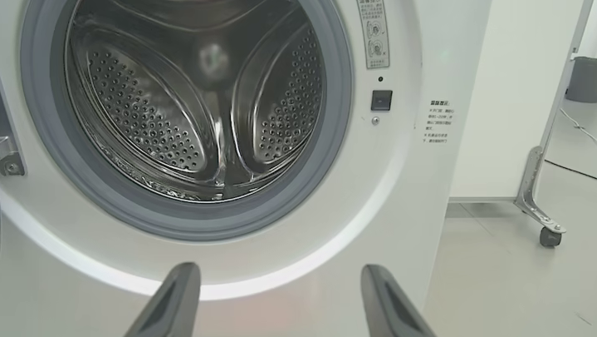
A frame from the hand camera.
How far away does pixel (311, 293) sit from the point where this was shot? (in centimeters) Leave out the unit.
51.9
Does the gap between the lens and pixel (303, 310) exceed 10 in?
yes
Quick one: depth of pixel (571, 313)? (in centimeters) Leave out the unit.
85.1
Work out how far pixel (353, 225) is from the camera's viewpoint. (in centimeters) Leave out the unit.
47.9
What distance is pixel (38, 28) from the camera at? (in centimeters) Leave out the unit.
39.1
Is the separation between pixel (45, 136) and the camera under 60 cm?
yes
